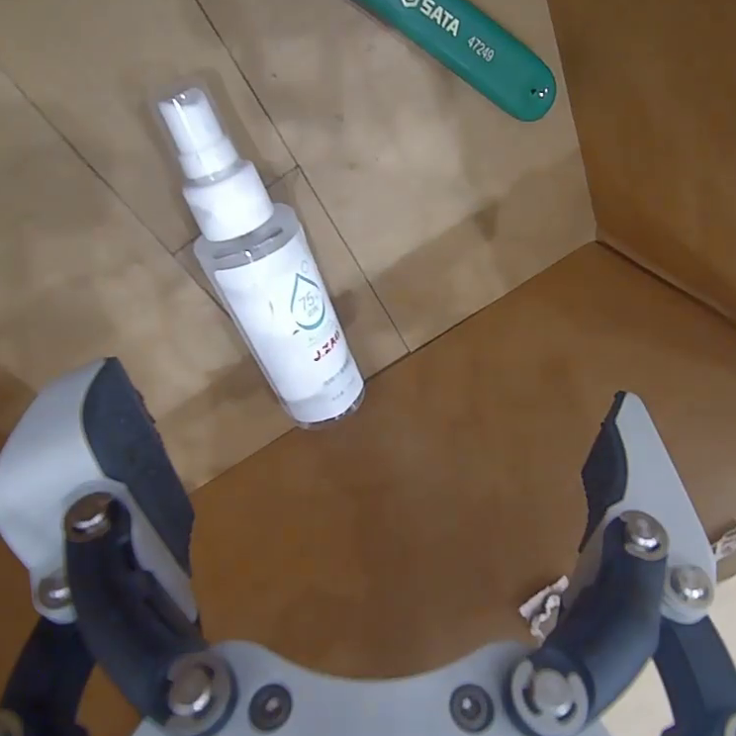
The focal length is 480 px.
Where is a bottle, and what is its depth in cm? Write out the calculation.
Location: (250, 247)
Edges: (176, 95), (337, 419)
Apparent span = sqrt((337 - 176)^2 + (419 - 95)^2) = 362 px
Physical span: about 13.7 cm
Depth = focal length * physical span / apparent span = 480 * 13.7 / 362 = 18.2 cm
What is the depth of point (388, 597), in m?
0.170
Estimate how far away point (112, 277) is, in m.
0.183
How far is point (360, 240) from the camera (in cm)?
20.5
